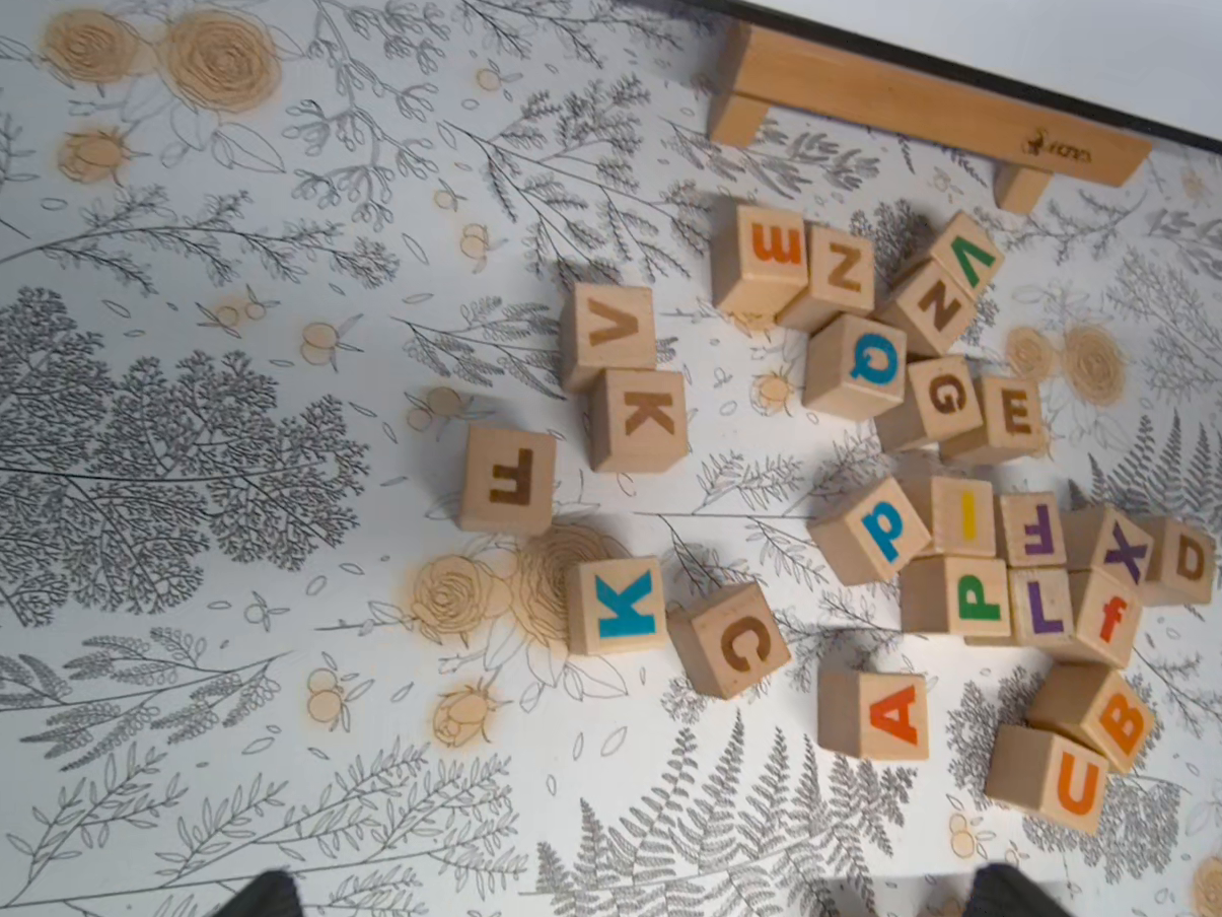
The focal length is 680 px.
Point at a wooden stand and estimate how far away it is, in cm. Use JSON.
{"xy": [775, 67], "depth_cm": 25.4}
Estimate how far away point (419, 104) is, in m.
0.271
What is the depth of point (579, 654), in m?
0.236
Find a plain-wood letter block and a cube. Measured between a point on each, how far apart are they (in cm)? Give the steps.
Plain-wood letter block: pixel (511, 460), depth ~ 22.8 cm
Cube: pixel (856, 350), depth ~ 27.4 cm
Gap across the image ~ 13.7 cm
Depth gap = 27.4 - 22.8 = 4.6 cm
Distance = sqrt(gap across the image**2 + depth gap**2) = sqrt(13.7**2 + 4.6**2) = 14.5 cm
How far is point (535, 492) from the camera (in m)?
0.229
